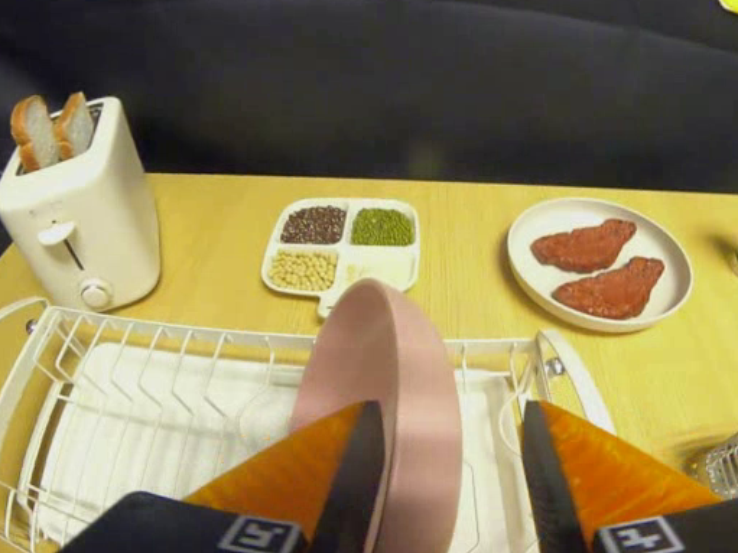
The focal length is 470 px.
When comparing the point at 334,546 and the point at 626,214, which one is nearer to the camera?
the point at 334,546

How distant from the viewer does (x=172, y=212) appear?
544mm

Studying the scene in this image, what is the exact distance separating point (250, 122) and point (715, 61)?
26.62 inches

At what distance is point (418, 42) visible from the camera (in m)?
0.490

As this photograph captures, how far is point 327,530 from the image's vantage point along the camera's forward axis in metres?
0.083

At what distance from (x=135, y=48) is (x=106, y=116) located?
0.168 m

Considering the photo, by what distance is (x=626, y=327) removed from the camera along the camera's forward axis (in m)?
0.375

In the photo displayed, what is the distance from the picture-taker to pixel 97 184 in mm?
339

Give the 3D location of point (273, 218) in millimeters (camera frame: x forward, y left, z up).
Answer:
(534, 111, 73)

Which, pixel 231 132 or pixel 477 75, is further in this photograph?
pixel 231 132

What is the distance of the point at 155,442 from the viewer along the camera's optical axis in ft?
1.062

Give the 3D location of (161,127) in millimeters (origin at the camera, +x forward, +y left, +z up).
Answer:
(574, 294, 216)

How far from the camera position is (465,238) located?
50.2cm

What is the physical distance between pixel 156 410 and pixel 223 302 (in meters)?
0.139

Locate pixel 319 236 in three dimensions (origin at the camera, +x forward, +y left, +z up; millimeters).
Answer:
(490, 52, 47)

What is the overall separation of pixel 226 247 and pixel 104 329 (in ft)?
0.553

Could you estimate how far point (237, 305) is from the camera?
1.429ft

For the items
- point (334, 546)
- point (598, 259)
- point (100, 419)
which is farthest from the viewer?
point (598, 259)

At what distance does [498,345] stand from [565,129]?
43.1 cm

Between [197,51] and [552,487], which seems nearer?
[552,487]

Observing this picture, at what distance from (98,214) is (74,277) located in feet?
0.249

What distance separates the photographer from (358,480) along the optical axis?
0.108 m

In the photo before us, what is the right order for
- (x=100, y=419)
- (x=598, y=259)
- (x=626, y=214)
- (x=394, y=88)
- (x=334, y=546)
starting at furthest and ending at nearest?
(x=394, y=88) → (x=626, y=214) → (x=598, y=259) → (x=100, y=419) → (x=334, y=546)
